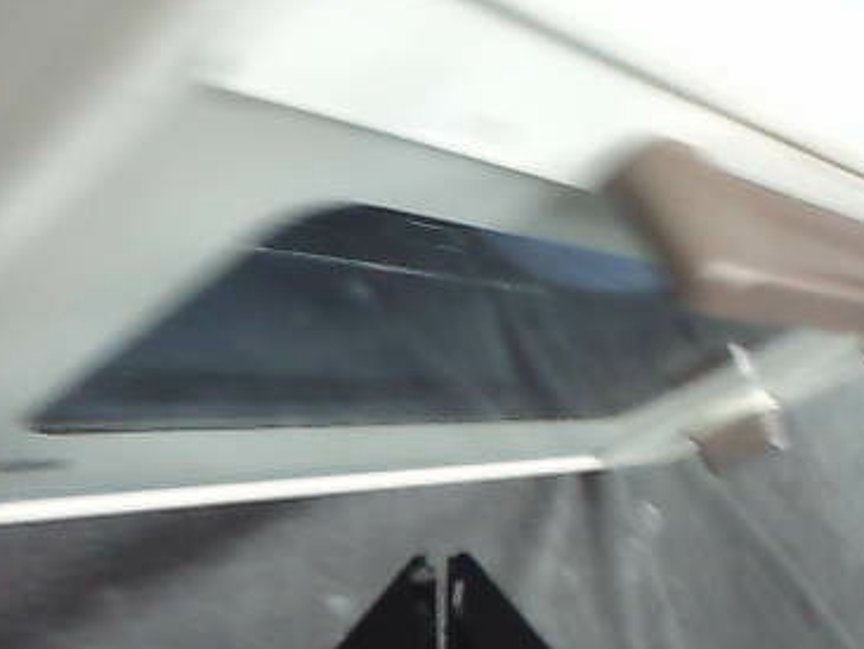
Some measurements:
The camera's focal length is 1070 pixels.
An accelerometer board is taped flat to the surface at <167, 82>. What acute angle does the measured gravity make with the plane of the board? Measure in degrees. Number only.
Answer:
6
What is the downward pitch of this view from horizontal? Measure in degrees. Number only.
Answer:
34
